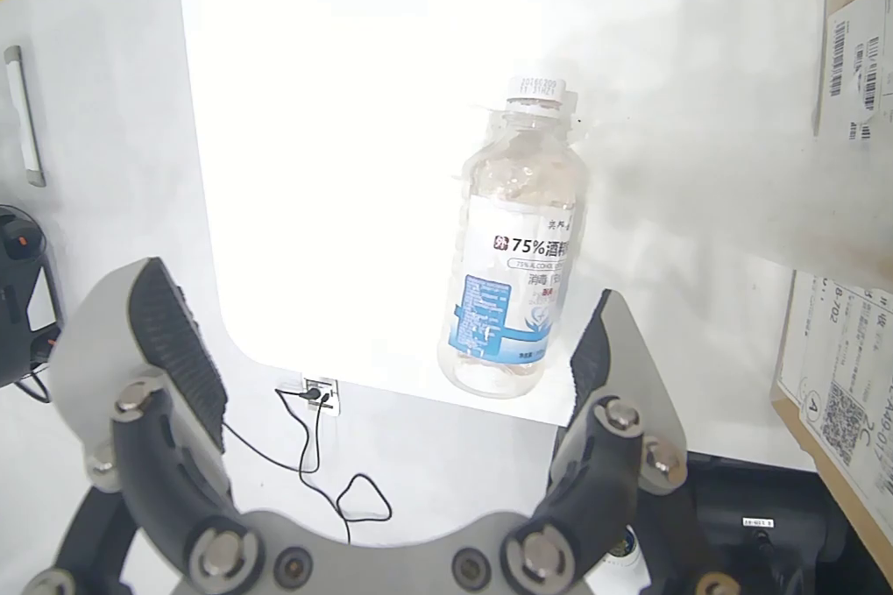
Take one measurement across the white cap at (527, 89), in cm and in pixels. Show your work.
Real span ~ 2.8 cm
Edge pixels: (508, 88), (564, 91)
Span in pixels = sqrt((564 - 508)**2 + (91 - 88)**2) = 56 px
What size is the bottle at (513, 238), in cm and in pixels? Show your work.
Real span ~ 17.7 cm
Edge pixels: (491, 396), (537, 77)
Span in pixels = sqrt((537 - 491)**2 + (396 - 77)**2) = 322 px
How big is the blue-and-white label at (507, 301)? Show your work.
Real span ~ 8.7 cm
Edge pixels: (498, 361), (522, 205)
Span in pixels = sqrt((522 - 498)**2 + (361 - 205)**2) = 158 px
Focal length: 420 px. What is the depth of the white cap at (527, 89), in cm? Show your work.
Depth = focal length * real span / span in pixels = 420 * 2.8 / 56 = 21.0 cm
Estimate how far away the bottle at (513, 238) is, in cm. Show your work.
Depth = focal length * real span / span in pixels = 420 * 17.7 / 322 = 23.1 cm
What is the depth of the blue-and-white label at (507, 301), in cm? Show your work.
Depth = focal length * real span / span in pixels = 420 * 8.7 / 158 = 23.1 cm
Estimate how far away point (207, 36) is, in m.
0.331
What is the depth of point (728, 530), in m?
0.586
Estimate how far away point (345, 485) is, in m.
1.189
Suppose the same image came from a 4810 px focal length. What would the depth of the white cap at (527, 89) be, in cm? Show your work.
Depth = focal length * real span / span in pixels = 4810 * 2.8 / 56 = 240.5 cm
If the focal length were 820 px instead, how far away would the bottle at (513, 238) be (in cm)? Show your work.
Depth = focal length * real span / span in pixels = 820 * 17.7 / 322 = 45.1 cm
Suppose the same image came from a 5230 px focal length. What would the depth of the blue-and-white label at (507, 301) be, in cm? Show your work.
Depth = focal length * real span / span in pixels = 5230 * 8.7 / 158 = 288.0 cm
